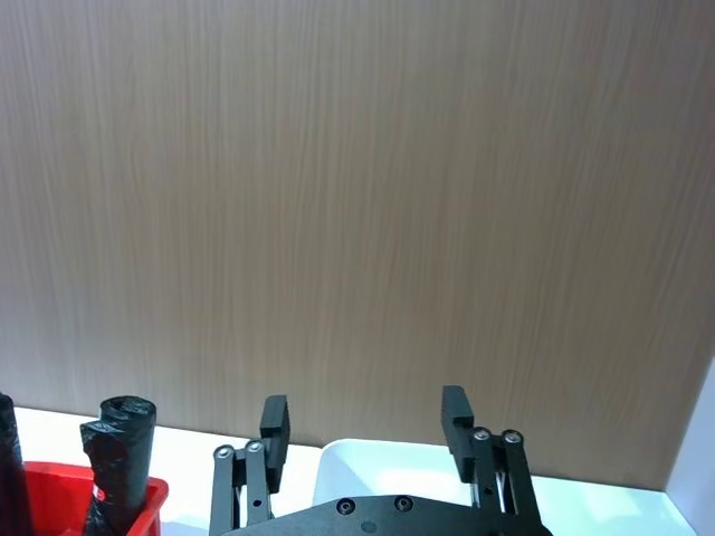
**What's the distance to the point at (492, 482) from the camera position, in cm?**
12.3 cm

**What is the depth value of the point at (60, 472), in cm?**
41.4 cm

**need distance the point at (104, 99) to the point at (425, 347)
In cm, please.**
46.0 cm

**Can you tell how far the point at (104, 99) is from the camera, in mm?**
483 mm

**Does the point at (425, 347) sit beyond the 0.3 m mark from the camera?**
Yes

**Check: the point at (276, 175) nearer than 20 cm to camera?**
No

